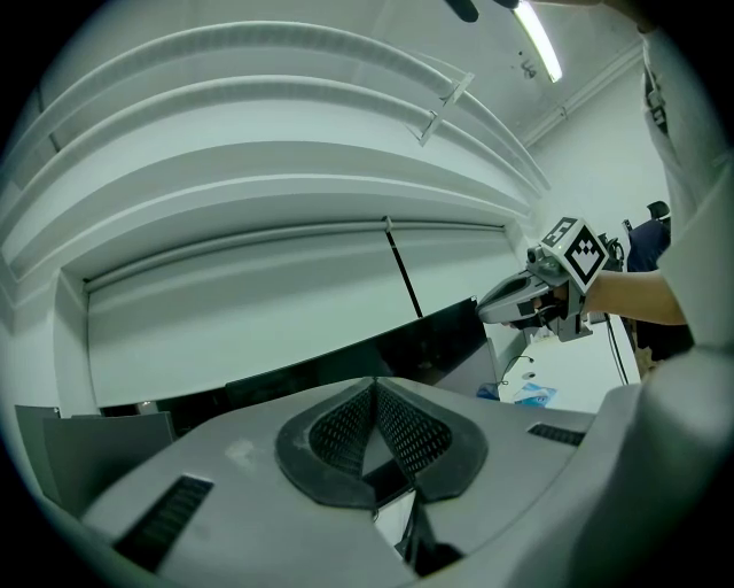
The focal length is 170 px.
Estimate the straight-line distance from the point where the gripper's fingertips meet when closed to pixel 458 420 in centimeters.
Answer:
6.4

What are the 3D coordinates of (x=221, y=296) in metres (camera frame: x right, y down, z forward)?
(-0.583, 0.015, 0.568)

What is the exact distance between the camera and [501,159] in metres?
0.91

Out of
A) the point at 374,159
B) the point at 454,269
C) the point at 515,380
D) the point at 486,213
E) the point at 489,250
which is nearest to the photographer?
the point at 515,380

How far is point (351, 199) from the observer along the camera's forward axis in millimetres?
733

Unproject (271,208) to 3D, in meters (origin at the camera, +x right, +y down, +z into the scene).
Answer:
(-0.395, -0.344, 0.607)

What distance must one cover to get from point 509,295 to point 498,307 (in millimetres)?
28

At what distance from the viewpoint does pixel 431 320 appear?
0.38 metres

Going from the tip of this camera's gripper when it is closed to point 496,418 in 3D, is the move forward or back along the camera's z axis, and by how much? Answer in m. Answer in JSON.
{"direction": "back", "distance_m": 0.062}

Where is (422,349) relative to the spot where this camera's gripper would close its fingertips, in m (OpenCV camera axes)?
(0.105, 0.066, 0.236)

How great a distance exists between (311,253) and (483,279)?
1.27 m

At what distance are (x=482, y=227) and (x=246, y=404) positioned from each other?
1993 millimetres

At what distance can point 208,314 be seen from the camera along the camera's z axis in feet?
1.74

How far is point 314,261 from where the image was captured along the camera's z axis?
76.2 cm

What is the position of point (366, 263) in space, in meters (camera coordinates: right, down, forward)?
(-0.012, -0.149, 0.861)

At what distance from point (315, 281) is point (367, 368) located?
0.53 metres

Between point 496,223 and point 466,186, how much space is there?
78.0 centimetres

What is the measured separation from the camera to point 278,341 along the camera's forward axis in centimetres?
61.0

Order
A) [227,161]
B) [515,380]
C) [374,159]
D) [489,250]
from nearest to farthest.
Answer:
1. [227,161]
2. [515,380]
3. [374,159]
4. [489,250]

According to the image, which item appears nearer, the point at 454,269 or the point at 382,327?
the point at 382,327

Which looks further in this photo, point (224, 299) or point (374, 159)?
point (374, 159)

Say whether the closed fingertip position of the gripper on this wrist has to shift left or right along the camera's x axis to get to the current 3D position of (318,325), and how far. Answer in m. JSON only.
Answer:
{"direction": "left", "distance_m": 0.215}

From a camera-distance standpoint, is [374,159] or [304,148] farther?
[374,159]

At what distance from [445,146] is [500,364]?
1.57 metres

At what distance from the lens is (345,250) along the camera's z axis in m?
0.84

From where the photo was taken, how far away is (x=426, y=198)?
2.972 ft

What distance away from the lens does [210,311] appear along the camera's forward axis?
1.755ft
